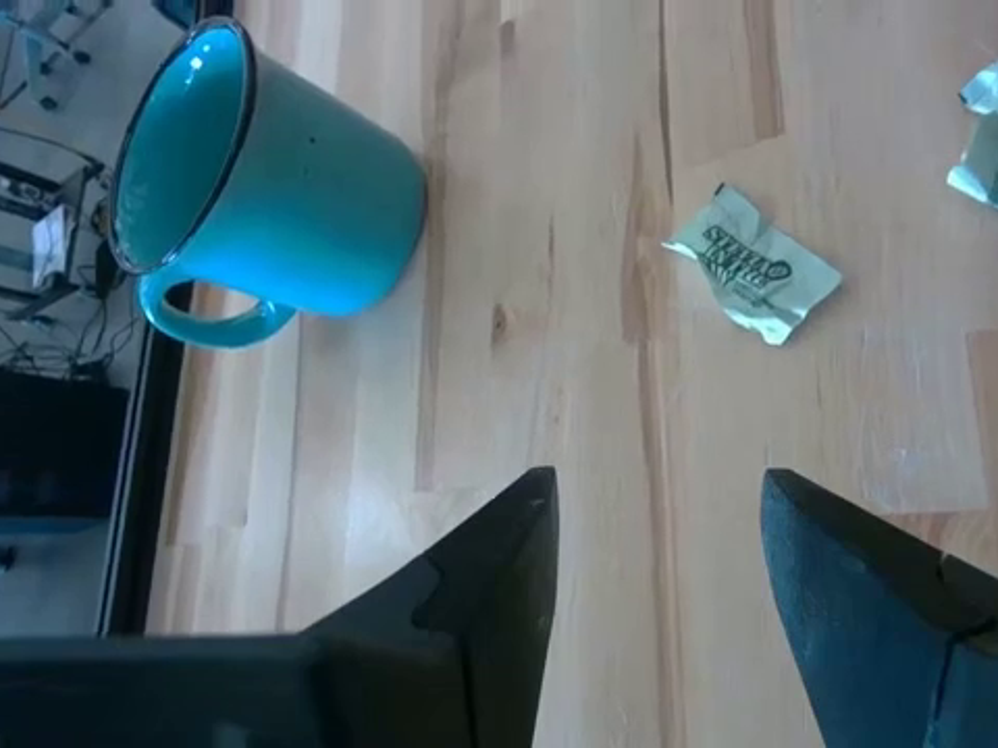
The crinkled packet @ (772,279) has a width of 3.0cm.
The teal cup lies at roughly 25.8cm from the camera.
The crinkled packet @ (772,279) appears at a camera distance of 21.6cm.
